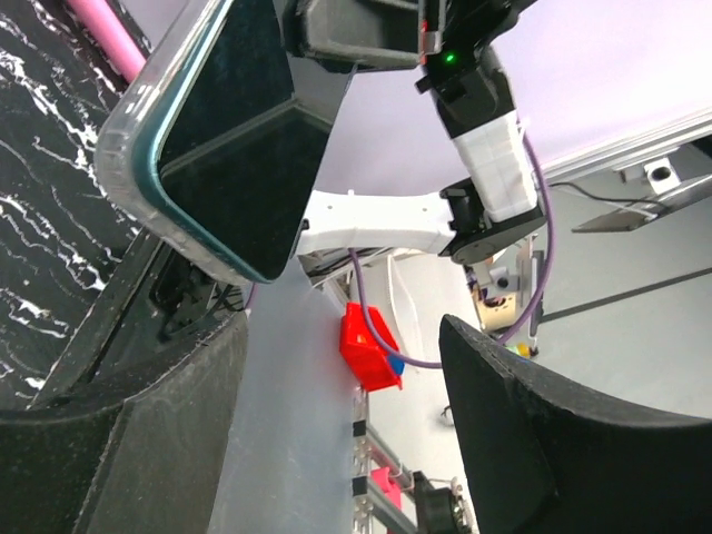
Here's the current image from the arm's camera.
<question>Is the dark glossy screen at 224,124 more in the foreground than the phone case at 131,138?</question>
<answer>nope</answer>
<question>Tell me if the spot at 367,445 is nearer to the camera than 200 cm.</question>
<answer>yep</answer>
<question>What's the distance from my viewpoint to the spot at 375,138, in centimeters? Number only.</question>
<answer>74.5</answer>
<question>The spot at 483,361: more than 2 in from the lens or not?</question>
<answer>yep</answer>
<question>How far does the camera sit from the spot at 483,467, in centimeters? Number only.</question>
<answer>10.1</answer>
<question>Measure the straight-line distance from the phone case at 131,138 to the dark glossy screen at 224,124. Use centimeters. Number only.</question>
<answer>2.8</answer>
